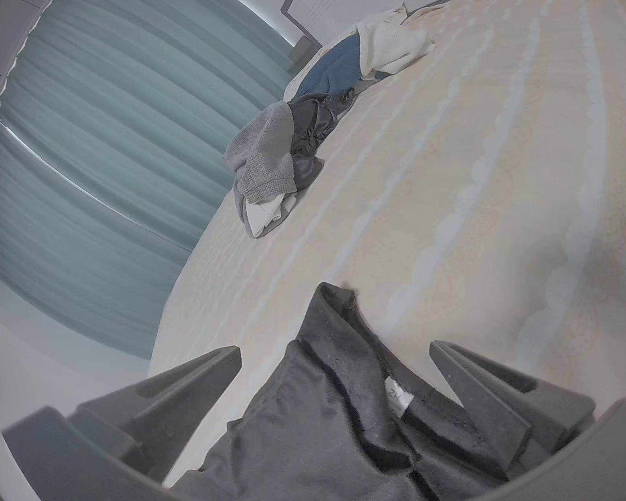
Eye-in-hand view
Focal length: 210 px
quick q: pixel <433, 295> farther from cam than pixel <359, 205>?
No
depth from camera for pixel <425, 182>
I need it in mm. Digits only.
150
closer one? pixel <331, 365> / pixel <160, 135>
pixel <331, 365>
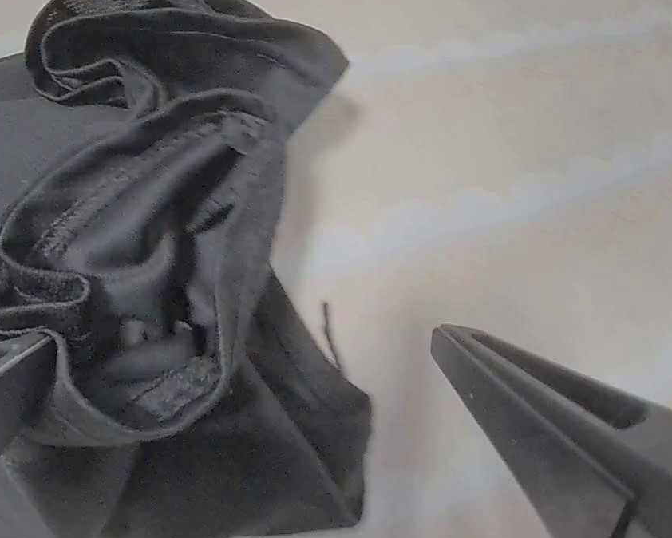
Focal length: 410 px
quick q: pixel <512, 290> farther from cam than pixel <376, 26>?
No
depth from camera for pixel <68, 197>
I need it in mm. Digits only.
94
closer one? pixel <27, 411> / pixel <326, 305>
pixel <27, 411>
